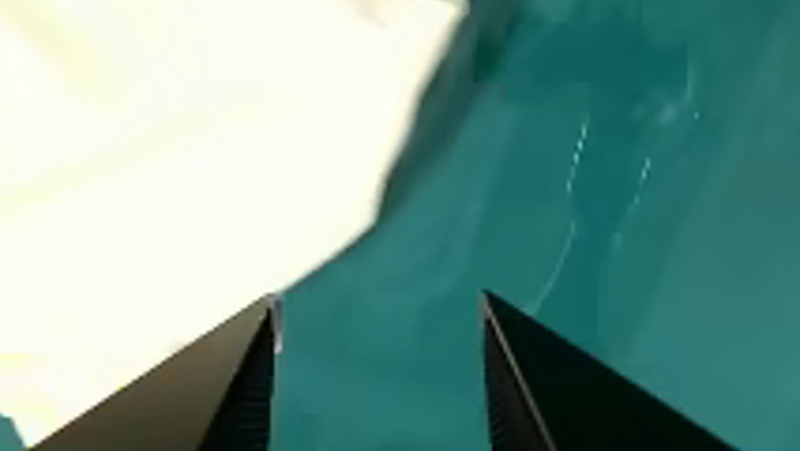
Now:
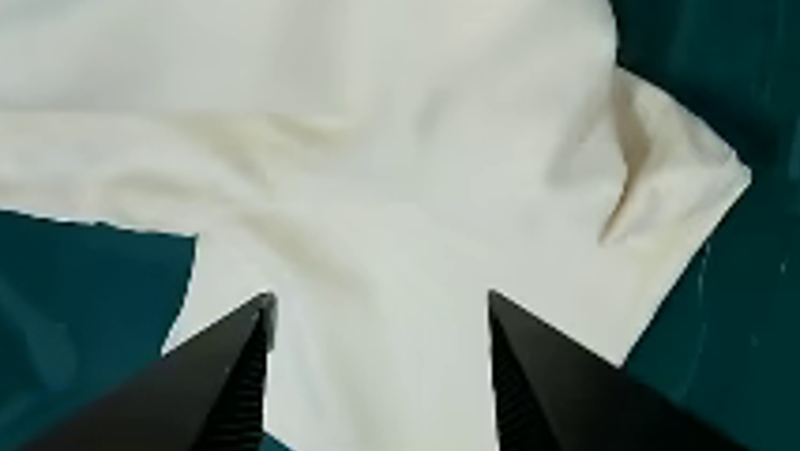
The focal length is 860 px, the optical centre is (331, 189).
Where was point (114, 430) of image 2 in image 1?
on the gripper
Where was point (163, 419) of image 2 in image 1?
on the gripper
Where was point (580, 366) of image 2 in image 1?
on the gripper
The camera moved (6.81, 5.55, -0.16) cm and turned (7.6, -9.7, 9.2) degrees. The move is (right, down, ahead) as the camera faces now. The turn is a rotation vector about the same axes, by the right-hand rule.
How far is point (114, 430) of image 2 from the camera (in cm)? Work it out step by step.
Same point in image 1: it moves with the camera, so can't triangulate
Estimated depth ~ 10.8 cm
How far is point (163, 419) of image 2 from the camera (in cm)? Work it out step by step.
Same point in image 1: it moves with the camera, so can't triangulate
Estimated depth ~ 11.2 cm
